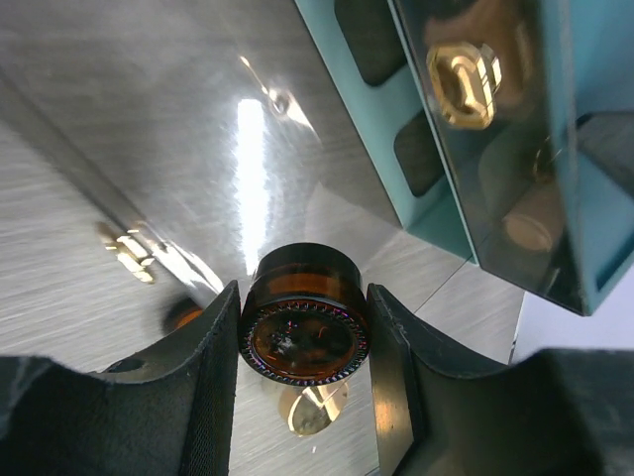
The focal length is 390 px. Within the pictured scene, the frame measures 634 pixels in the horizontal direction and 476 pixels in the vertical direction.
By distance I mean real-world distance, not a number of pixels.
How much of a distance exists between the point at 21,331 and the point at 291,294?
0.18 meters

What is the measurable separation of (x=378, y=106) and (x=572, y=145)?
0.490ft

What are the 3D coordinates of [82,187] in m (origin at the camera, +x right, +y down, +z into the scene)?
(-0.125, -0.028, 0.205)

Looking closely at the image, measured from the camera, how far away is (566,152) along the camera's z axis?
6.62 inches

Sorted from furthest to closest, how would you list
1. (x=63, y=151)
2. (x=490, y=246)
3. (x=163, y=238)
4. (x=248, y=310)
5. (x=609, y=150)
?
(x=490, y=246), (x=163, y=238), (x=63, y=151), (x=609, y=150), (x=248, y=310)

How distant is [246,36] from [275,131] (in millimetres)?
58

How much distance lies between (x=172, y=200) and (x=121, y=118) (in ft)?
0.17

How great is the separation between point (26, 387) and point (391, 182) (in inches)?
12.00

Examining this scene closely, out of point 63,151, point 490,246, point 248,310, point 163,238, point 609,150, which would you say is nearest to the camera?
point 248,310

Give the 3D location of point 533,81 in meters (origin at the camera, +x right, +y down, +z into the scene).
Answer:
(0.086, -0.063, 0.154)

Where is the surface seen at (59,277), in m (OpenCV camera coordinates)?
(-0.143, 0.020, 0.213)

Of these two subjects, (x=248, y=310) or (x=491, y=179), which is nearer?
(x=248, y=310)

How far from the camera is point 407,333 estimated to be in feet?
0.31

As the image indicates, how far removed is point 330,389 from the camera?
300 millimetres

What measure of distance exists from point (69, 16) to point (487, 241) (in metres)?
0.26

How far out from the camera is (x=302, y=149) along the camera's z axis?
270 millimetres

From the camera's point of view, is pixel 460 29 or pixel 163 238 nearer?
pixel 460 29

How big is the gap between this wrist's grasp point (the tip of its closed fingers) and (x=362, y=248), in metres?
0.19

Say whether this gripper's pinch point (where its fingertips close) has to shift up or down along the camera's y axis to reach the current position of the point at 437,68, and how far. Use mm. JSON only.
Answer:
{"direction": "up", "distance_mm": 91}

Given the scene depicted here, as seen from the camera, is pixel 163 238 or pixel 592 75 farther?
pixel 163 238

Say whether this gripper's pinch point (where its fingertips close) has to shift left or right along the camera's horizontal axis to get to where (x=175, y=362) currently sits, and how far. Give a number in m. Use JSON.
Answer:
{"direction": "left", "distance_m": 0.024}

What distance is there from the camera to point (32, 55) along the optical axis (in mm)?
176

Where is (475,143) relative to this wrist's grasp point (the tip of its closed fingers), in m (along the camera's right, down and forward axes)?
(0.085, -0.068, 0.051)

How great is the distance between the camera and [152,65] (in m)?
0.20

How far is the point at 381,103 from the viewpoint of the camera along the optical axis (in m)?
0.29

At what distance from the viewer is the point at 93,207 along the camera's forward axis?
0.21 meters

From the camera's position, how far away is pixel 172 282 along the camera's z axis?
0.823ft
